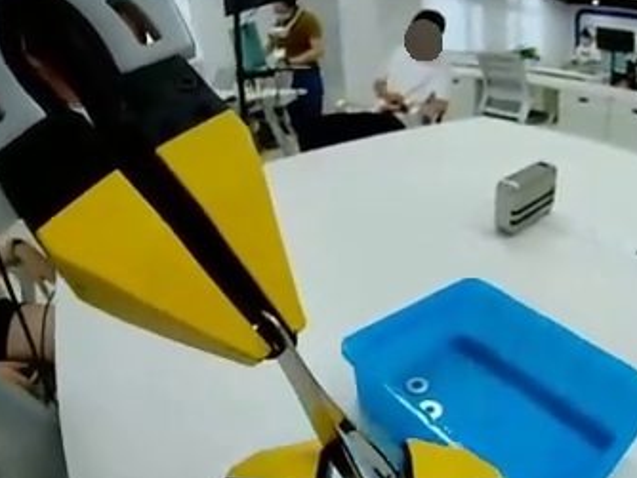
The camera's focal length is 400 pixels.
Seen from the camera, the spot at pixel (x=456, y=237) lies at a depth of 45.9 centimetres.
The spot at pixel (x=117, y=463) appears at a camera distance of 22.3 centimetres.
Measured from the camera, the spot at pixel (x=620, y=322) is 28.0 centimetres away.
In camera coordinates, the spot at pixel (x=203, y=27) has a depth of 392.2 centimetres.
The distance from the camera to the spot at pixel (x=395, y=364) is 27.1 centimetres.
